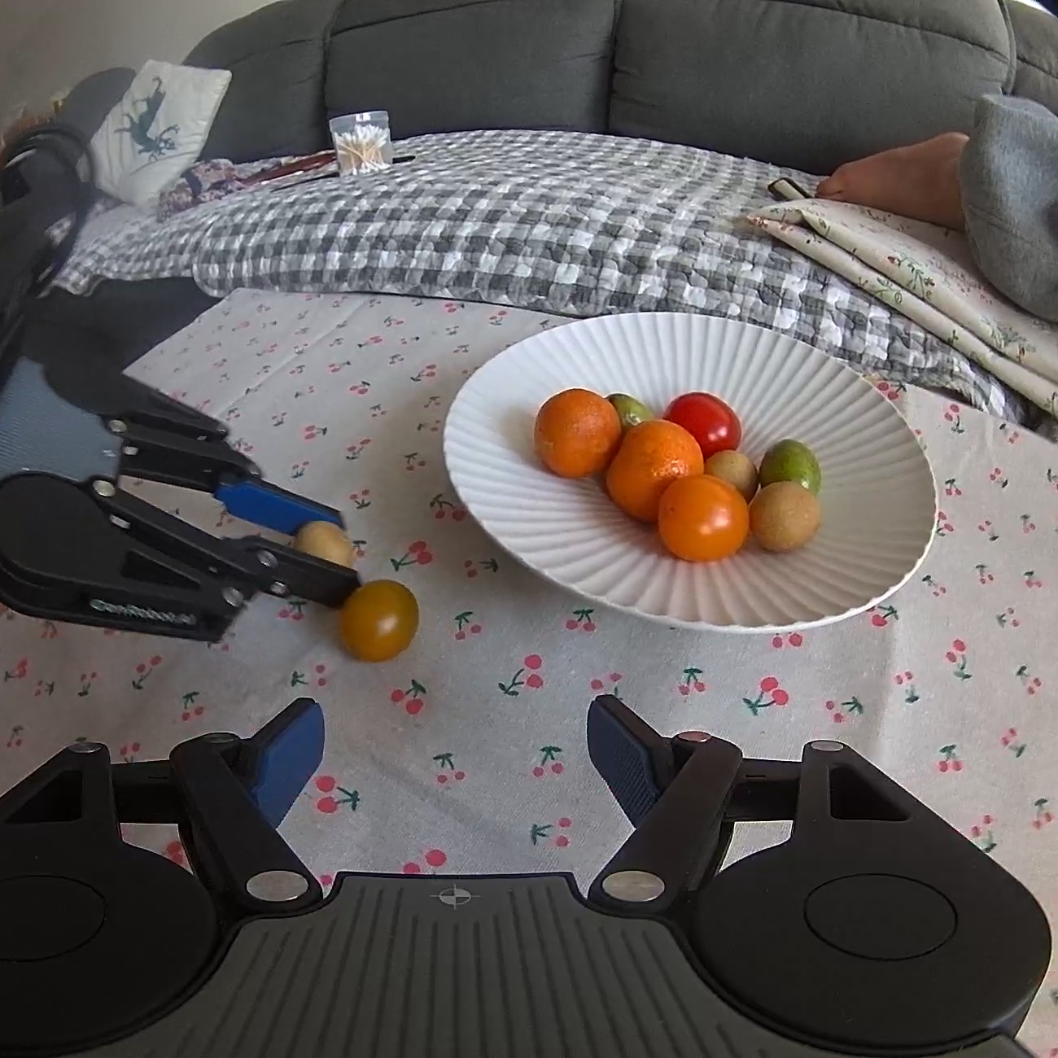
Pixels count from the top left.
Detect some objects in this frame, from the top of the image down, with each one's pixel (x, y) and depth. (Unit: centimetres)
white cushion: [161, 124]; 99.9 cm
checkered blanket: [581, 225]; 39.8 cm
green fruit: [631, 412]; 25.7 cm
red tomato: [716, 428]; 25.0 cm
orange fruit: [578, 433]; 23.7 cm
orange fruit: [653, 454]; 22.8 cm
green fruit: [789, 459]; 22.1 cm
green fruit: [734, 468]; 23.4 cm
white plate: [878, 493]; 21.2 cm
green fruit: [784, 516]; 20.1 cm
orange fruit: [702, 518]; 20.6 cm
yellow cherry tomato: [378, 621]; 21.9 cm

